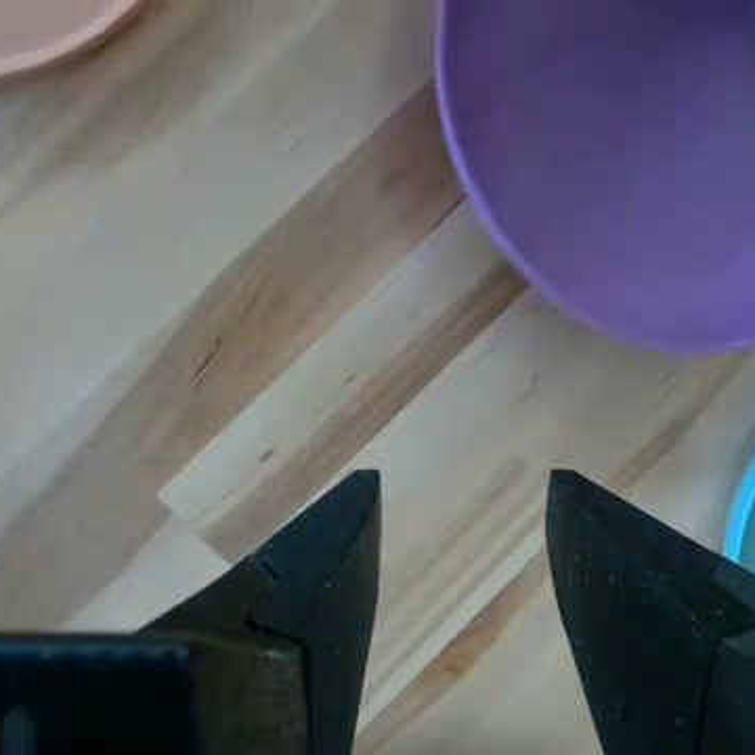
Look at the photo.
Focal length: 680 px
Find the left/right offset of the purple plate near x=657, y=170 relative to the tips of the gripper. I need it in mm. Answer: right: 95 mm
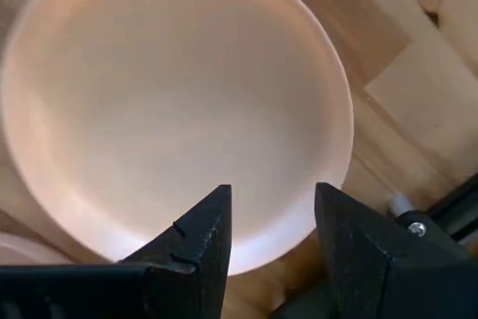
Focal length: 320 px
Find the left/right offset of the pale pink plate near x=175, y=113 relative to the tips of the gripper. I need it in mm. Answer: left: 51 mm
